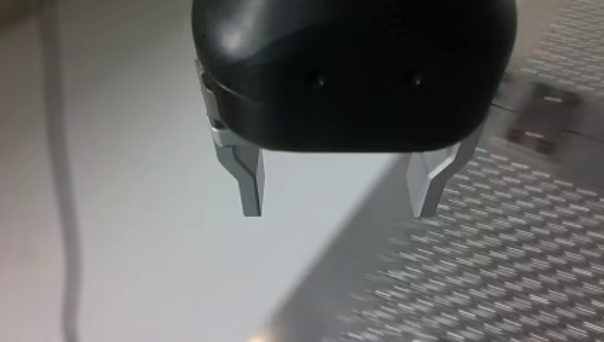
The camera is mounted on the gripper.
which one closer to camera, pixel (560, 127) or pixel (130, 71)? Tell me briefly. Closer: pixel (560, 127)
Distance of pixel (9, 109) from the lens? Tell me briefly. Its depth is about 52.1 centimeters.
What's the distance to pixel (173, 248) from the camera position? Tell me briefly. Maybe 38.2 centimeters.
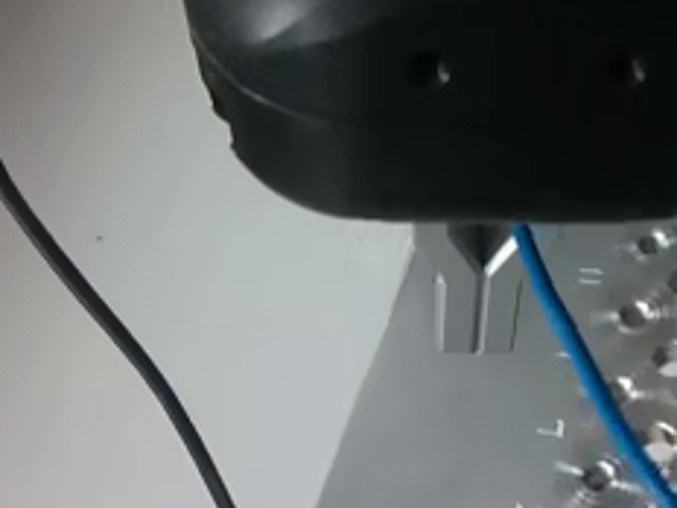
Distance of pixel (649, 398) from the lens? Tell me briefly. Its depth is about 18.9 centimeters.
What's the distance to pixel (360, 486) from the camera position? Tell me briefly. Maybe 20.5 centimeters.
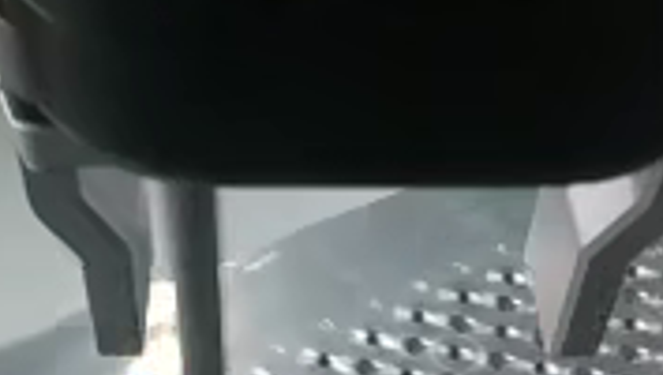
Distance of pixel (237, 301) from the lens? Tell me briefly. Its depth is about 40.3 centimeters.
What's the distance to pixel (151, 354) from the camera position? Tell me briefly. Maybe 38.0 centimeters.
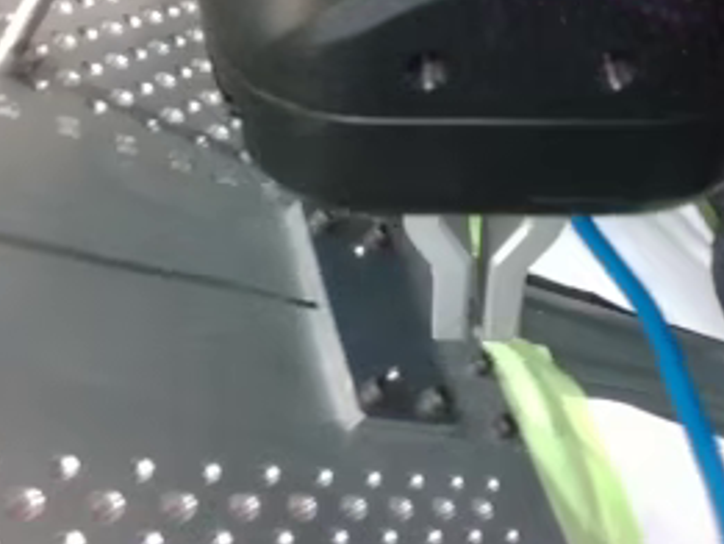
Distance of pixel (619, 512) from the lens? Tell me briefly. Its depth is about 34.8 centimeters.
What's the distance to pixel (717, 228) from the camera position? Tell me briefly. Maybe 74.2 centimeters.
